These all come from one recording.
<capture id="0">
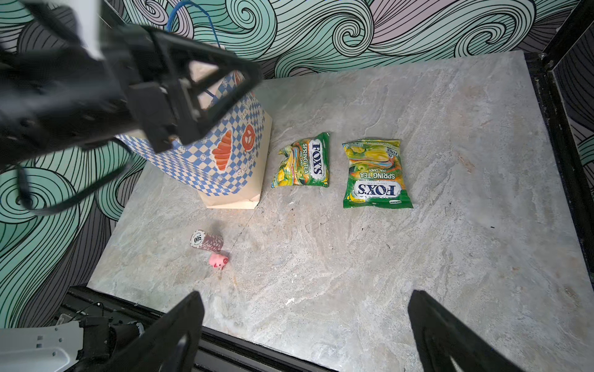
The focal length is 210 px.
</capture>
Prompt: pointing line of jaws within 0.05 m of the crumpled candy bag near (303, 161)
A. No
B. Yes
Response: A

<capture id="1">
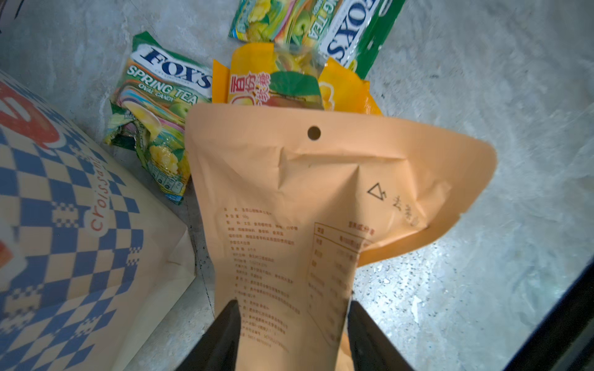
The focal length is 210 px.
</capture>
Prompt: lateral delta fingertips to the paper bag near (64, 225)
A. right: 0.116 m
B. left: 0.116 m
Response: B

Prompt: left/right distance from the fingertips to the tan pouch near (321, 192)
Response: right: 0.016 m

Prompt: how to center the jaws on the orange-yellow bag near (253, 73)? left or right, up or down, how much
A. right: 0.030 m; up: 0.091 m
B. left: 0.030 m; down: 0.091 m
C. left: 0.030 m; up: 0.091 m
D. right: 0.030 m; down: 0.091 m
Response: C

